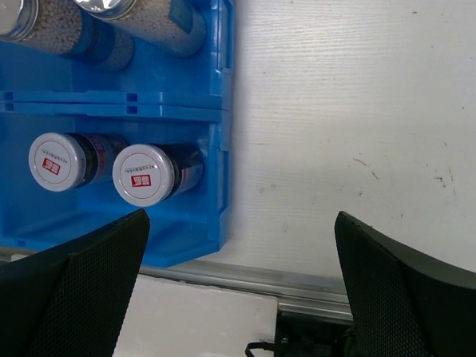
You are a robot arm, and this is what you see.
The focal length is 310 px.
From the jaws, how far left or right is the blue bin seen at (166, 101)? 71 millimetres left.
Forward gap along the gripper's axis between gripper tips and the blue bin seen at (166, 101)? About 144 millimetres.
